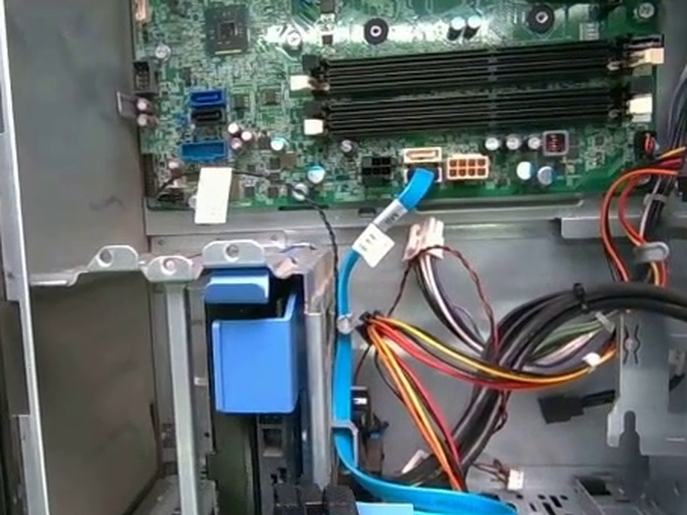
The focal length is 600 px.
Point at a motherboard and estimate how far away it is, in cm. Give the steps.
Position in the image: (329, 52)
Opposite edges: (136, 58), (661, 53)
Size in pixels = √((661 − 136)² + (58 − 53)²) = 525 px
True size ≈ 23.7 cm
Depth = focal length × true size / size in pixels = 600 × 23.7 / 525 = 27.1 cm
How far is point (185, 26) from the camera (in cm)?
29.4
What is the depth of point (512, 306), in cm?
29.8
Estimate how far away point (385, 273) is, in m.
0.30
